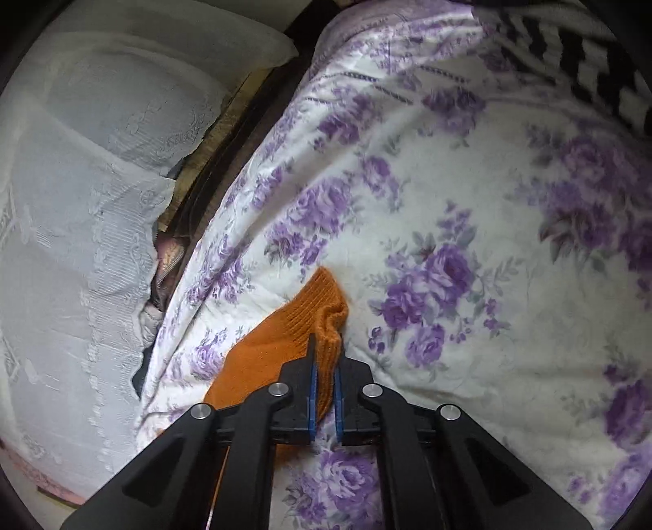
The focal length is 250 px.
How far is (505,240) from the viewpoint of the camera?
7.7 cm

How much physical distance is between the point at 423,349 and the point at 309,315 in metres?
0.056

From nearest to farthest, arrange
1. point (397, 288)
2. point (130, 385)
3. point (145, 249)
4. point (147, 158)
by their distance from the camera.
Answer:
point (397, 288) < point (147, 158) < point (145, 249) < point (130, 385)

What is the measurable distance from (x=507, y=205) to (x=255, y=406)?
4.55 inches

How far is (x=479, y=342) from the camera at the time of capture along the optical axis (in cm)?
7.3

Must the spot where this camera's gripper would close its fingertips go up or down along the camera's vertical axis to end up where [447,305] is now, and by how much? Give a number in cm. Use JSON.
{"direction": "up", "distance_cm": 2.6}

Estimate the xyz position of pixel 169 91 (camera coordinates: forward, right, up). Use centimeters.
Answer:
(33.0, -32.8, 38.6)

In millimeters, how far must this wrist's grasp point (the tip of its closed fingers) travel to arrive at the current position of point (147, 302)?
549

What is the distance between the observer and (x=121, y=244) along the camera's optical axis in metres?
0.396

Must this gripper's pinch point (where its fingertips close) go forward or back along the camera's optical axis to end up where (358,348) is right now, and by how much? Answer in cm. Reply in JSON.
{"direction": "back", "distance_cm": 2.0}

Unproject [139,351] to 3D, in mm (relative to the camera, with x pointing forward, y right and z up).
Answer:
(503, -498, -193)

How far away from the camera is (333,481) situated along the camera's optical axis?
86 mm

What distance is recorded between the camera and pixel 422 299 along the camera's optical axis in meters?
0.094

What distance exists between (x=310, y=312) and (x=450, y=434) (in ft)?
0.270

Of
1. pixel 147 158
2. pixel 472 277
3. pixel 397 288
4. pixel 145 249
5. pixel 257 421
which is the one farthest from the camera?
pixel 145 249

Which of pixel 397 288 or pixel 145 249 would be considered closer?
pixel 397 288

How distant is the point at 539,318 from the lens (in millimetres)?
60

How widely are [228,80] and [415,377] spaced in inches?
23.94

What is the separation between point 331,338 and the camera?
0.103m

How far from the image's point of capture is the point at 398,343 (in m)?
0.096

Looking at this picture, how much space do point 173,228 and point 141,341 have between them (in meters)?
0.312

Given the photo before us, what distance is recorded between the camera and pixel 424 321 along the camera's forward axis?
0.300 feet

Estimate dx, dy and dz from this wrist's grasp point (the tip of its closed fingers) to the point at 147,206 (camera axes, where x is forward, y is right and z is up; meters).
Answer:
(0.264, -0.366, 0.180)

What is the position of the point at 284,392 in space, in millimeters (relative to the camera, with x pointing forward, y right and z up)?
(74, -14, -37)

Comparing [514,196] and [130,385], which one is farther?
[130,385]
